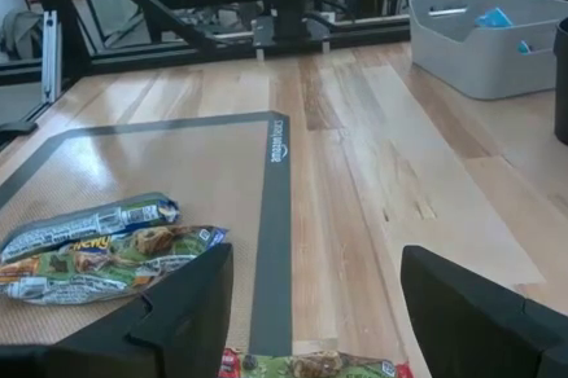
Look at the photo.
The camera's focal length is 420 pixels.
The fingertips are 132 mm off the table.
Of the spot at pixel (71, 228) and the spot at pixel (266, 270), the spot at pixel (71, 228) is higher.
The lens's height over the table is 209 mm.
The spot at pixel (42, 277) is 20 mm above the table.
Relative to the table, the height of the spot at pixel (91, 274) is 21 mm.
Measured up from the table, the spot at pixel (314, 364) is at 22 mm.
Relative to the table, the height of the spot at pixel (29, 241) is 25 mm.
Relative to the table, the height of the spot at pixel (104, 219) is 27 mm.
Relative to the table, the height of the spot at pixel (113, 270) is 22 mm.
